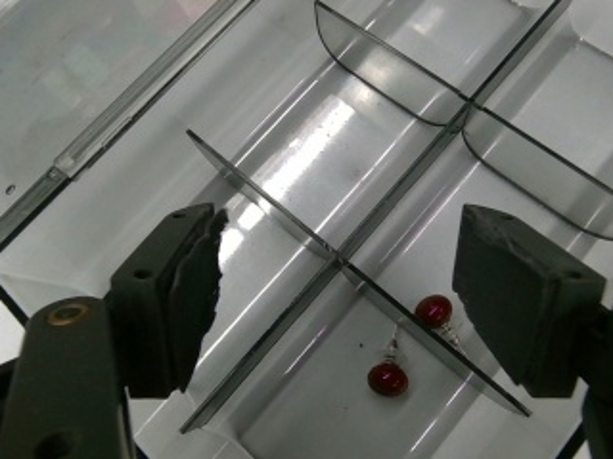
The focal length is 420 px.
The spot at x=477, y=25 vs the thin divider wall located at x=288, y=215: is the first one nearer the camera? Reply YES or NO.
NO.
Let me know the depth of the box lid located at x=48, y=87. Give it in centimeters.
Maybe 16.8cm.
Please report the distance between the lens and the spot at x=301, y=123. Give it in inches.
I'd say 5.9in.
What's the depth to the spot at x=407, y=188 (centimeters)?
12.8cm from the camera.
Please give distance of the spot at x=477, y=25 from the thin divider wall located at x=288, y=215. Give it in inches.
Close to 4.2in.
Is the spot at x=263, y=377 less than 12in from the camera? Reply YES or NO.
YES.
